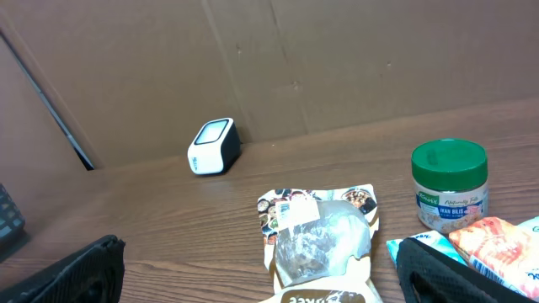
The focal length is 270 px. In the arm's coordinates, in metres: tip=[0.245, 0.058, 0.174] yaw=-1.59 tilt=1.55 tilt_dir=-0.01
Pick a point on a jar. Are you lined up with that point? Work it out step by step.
Jar: pixel (450, 171)
Spot straight below the gripper: below the picture
Gap right in the picture ~ 0.146 m
Gap up in the picture ~ 0.153 m
Picture right, in the arm's axes = (cos(yaw), sin(yaw)) = (cos(-1.59), sin(-1.59)) = (-0.019, -1.000)
Picture up, in the arm's axes = (-sin(yaw), cos(yaw)) = (1.000, -0.019)
Move = gap right * picture right + gap up * picture up = 0.146 * (-0.019, -1.000) + 0.153 * (1.000, -0.019) = (0.150, -0.149) m
New position = tip + move = (0.245, 0.058) + (0.150, -0.149) = (0.395, -0.091) m
Distance to move = sqrt(0.150**2 + (-0.149)**2) = 0.211 m
Lined up (within 0.02 m)? 0.211 >= 0.02, so no
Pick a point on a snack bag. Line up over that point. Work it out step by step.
Snack bag: pixel (317, 231)
Spot straight below the gripper: below the picture
Gap right in the picture ~ 0.009 m
Gap up in the picture ~ 0.154 m
Picture right, in the arm's axes = (cos(yaw), sin(yaw)) = (cos(-1.59), sin(-1.59)) = (-0.019, -1.000)
Picture up, in the arm's axes = (-sin(yaw), cos(yaw)) = (1.000, -0.019)
Move = gap right * picture right + gap up * picture up = 0.009 * (-0.019, -1.000) + 0.154 * (1.000, -0.019) = (0.154, -0.012) m
New position = tip + move = (0.245, 0.058) + (0.154, -0.012) = (0.399, 0.046) m
Distance to move = sqrt(0.154**2 + (-0.012)**2) = 0.154 m
Lined up before the move (within 0.02 m)? 0.154 >= 0.02, so no
